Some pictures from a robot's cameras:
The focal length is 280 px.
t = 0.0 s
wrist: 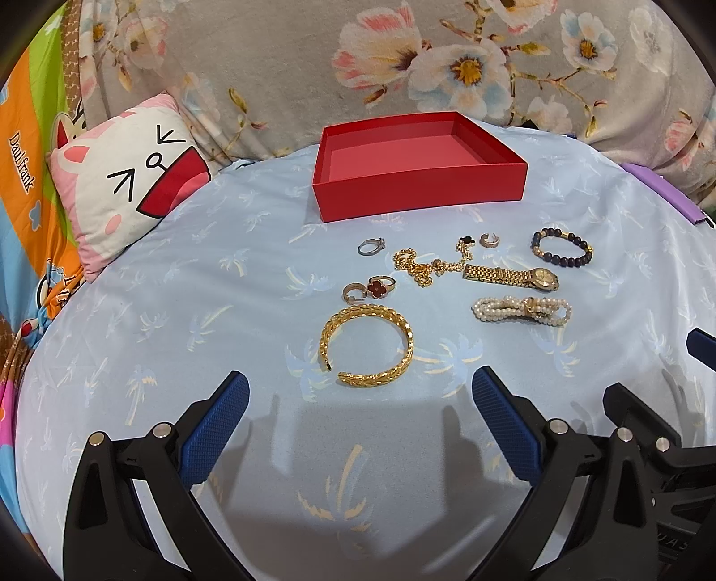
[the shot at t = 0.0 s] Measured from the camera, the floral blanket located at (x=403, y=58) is 38.5 centimetres away.
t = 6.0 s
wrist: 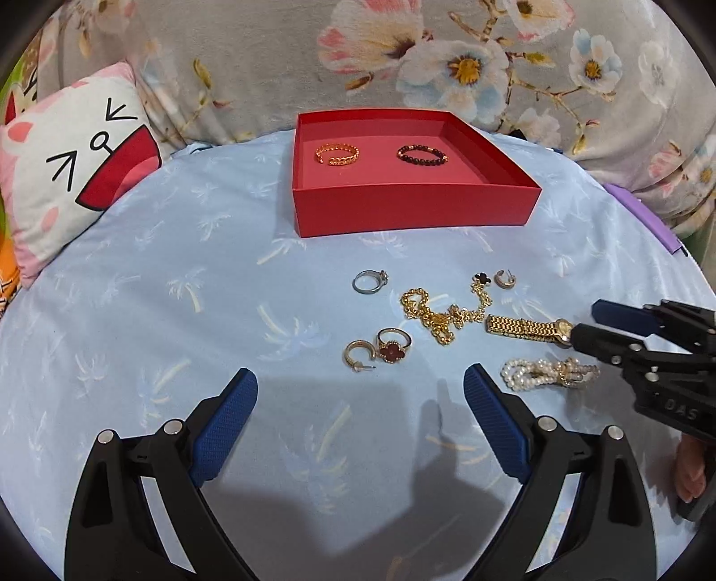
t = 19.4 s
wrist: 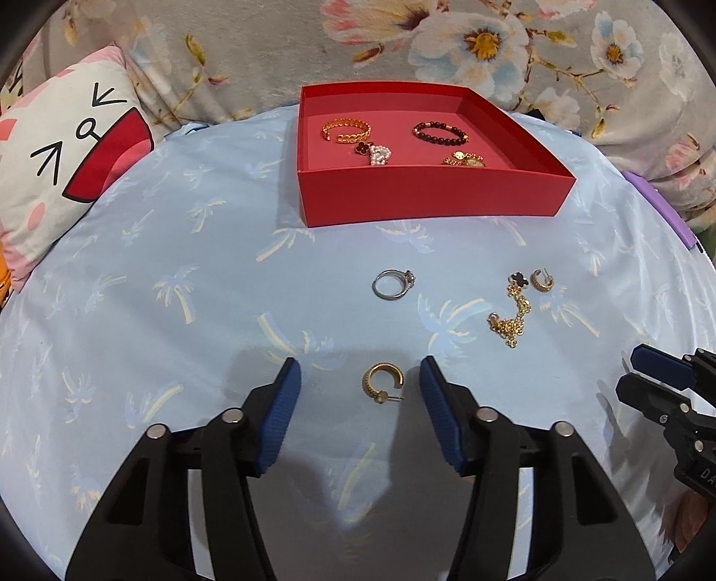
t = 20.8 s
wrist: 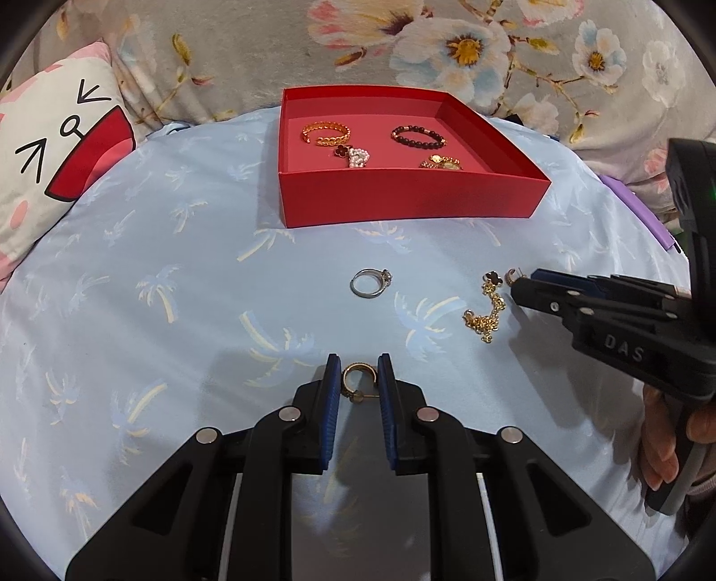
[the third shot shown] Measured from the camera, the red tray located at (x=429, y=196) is 18.7 centimetres away.
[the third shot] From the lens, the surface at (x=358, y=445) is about 10.4 centimetres away.
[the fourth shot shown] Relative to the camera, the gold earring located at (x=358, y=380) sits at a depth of 12.7 centimetres.
